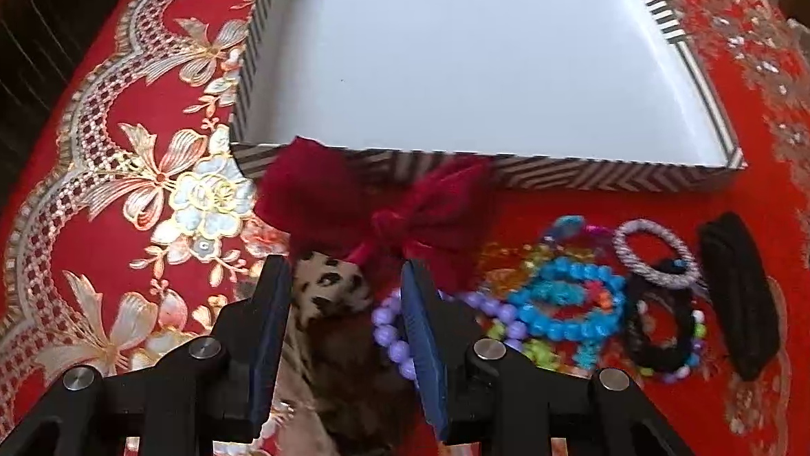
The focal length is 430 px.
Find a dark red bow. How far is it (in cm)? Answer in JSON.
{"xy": [312, 196], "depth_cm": 18.9}
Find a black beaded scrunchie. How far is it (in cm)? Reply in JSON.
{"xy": [671, 364], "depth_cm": 15.9}
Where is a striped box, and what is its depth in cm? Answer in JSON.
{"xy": [381, 165], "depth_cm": 20.1}
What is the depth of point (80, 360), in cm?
18.0
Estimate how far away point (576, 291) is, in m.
0.187
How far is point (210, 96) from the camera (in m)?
0.263
